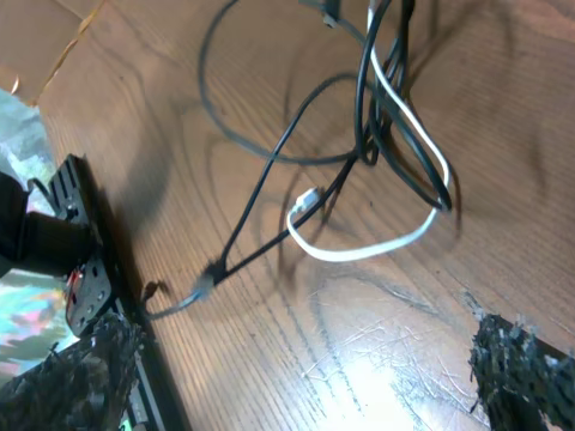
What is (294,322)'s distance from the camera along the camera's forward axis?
28.5 centimetres

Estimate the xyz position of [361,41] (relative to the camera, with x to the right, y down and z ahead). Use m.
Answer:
(0.065, -0.152, 0.337)

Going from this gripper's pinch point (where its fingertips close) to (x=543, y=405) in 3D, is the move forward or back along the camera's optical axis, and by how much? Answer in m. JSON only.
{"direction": "back", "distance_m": 0.025}

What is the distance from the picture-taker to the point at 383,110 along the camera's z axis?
296 millimetres

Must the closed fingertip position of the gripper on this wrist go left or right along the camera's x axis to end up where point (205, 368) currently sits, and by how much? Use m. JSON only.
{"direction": "left", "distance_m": 0.069}

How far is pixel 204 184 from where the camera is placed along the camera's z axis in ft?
1.312

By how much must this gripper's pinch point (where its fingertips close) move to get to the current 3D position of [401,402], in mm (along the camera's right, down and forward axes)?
(65, 75, 130)

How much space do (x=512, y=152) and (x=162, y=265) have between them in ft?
1.062

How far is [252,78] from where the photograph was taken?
41.3cm

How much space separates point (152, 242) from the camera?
420mm

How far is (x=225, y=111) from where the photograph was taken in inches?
16.54

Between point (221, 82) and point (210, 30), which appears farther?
point (210, 30)

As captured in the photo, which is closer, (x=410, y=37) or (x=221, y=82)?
(x=410, y=37)

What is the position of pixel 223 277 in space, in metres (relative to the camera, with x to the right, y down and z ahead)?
(-0.056, 0.054, 0.342)

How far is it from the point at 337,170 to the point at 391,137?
0.048m

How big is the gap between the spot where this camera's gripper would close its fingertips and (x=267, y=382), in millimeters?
206

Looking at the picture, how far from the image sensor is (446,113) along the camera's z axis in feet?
0.880

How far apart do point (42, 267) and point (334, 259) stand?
31.0cm

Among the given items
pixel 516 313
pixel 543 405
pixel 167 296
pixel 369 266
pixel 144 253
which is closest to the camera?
pixel 543 405

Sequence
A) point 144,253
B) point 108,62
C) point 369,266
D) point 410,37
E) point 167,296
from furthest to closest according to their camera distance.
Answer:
point 108,62 → point 144,253 → point 167,296 → point 410,37 → point 369,266

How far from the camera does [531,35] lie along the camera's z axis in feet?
0.823

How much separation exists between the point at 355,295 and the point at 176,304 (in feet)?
0.600

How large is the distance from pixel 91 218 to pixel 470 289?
419mm

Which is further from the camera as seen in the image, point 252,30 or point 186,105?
point 186,105

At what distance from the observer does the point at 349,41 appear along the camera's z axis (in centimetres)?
34.7

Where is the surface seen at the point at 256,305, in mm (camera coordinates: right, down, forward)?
(-24, 72, 310)

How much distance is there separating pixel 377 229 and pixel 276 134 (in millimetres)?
145
